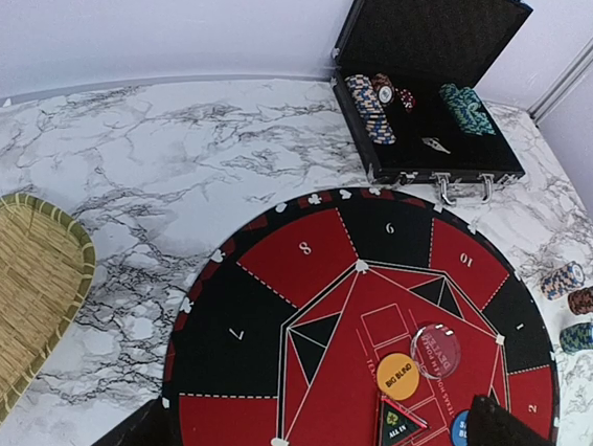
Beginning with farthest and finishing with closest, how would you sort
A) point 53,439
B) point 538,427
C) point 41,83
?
point 41,83 > point 538,427 > point 53,439

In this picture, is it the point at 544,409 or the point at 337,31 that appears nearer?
the point at 544,409

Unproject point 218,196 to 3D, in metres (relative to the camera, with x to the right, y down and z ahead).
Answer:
(-0.087, -0.030, 0.385)

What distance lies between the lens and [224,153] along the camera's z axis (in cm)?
41.8

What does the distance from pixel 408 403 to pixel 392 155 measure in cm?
30.4

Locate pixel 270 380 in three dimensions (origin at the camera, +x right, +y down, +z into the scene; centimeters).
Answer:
(-2.5, 14.2, 29.8)

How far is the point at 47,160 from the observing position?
35.7 centimetres

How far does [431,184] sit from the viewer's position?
47.1 cm

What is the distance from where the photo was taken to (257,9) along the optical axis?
42.3 cm

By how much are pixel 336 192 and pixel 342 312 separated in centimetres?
14.8

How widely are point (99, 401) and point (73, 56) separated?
0.440 m

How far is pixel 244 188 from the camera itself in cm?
39.8

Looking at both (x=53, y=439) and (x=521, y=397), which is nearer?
(x=53, y=439)

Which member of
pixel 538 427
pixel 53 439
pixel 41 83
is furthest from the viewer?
pixel 41 83

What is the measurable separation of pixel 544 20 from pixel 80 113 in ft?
2.625

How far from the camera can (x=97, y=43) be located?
0.395m

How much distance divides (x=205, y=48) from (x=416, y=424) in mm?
541

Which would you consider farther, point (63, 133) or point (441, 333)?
point (63, 133)

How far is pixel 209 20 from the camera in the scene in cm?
42.0

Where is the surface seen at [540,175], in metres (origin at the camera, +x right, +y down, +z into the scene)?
(0.476, -0.099, 0.575)

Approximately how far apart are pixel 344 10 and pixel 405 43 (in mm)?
110

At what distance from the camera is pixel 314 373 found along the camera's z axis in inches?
12.18

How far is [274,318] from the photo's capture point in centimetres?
32.9
